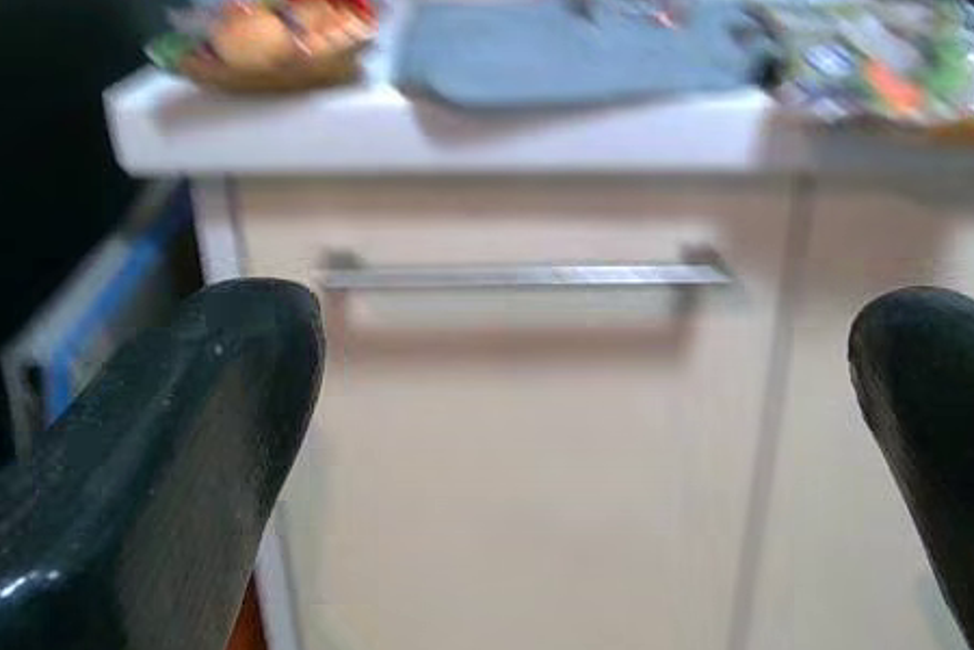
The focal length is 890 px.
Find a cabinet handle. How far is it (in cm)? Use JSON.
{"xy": [702, 267], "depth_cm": 49.5}
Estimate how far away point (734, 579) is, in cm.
60.6
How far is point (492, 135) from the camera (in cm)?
44.6
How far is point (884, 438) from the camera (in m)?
0.098
